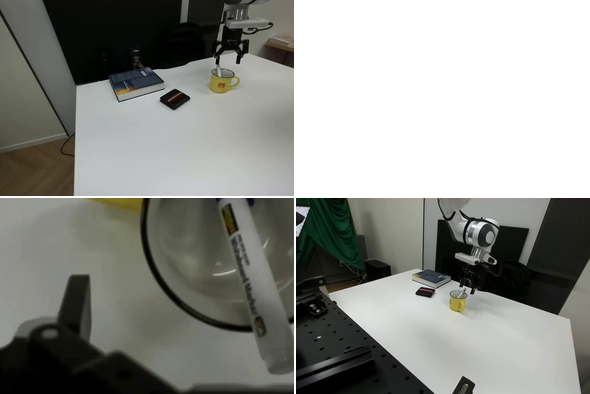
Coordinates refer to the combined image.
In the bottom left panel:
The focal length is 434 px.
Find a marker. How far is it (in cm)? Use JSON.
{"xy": [249, 256], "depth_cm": 19.7}
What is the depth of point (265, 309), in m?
0.179
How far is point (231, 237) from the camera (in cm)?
20.9
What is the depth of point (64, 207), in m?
0.270
